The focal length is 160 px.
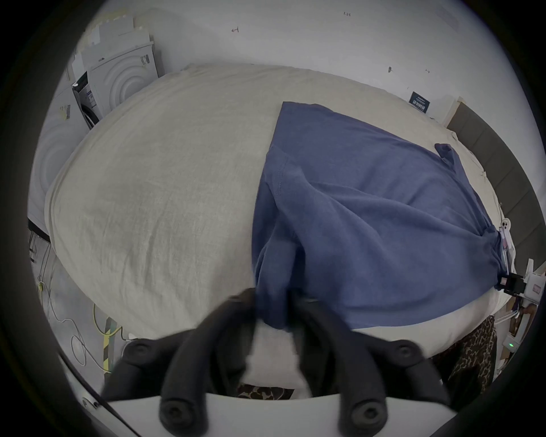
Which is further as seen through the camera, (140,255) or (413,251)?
(413,251)

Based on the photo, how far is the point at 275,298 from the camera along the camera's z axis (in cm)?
11.2

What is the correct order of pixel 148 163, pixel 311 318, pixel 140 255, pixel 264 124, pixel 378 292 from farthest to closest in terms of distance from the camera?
pixel 264 124 > pixel 148 163 > pixel 378 292 > pixel 140 255 > pixel 311 318

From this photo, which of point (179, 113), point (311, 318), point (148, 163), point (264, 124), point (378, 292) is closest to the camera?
point (311, 318)

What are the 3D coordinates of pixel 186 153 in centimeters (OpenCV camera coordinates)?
(-11.9, -9.0, 18.7)

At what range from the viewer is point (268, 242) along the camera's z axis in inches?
5.41

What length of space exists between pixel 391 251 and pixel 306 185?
0.133m

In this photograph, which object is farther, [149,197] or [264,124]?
[264,124]

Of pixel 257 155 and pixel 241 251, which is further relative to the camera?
pixel 257 155

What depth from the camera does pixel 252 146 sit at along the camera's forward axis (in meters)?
0.195

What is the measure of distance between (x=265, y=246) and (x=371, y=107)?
50.4cm

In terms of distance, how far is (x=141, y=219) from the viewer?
13.5cm

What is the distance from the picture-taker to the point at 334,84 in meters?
0.435

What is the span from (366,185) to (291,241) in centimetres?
14.7

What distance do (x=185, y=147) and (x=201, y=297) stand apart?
196 mm

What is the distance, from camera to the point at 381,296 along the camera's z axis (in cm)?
13.9

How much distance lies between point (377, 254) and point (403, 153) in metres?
0.265

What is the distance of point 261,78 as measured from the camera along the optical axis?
0.383 m

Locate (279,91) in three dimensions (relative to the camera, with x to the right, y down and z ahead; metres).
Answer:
(0.016, -0.312, 0.313)

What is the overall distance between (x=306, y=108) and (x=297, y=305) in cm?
35.5

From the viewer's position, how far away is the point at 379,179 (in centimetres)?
21.0

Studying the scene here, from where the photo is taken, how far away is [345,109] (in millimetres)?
292

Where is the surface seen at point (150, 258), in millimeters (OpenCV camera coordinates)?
(-113, 37, 117)
